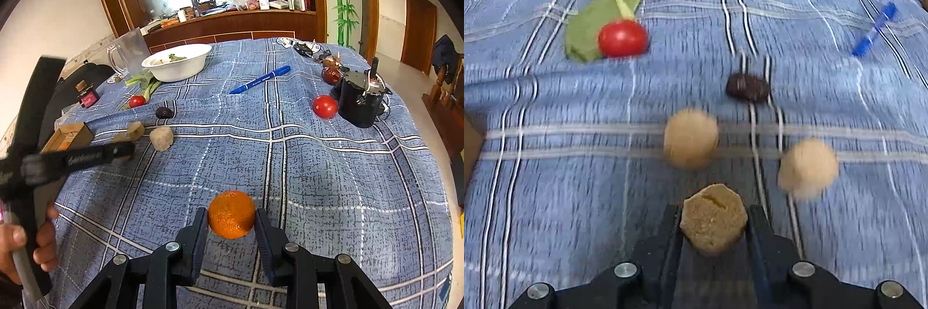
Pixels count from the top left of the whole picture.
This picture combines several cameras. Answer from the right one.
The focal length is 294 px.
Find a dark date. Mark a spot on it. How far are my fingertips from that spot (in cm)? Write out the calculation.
Where the fingertips would meet: at (713, 212), depth ≈ 13.1 cm
Dark date: at (748, 87), depth ≈ 17.0 cm
Ahead = object depth − fingertip depth = 17.0 − 13.1 = 3.9 cm
Right of the fingertips ≈ 2.0 cm
Down from the fingertips ≈ -6.3 cm
Distance = √(ahead² + right² + down²) = √(3.9² + 2.0² + (-6.3)²) = 7.7 cm
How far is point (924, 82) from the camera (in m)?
0.205
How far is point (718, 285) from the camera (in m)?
0.123
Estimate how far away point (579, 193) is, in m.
0.139
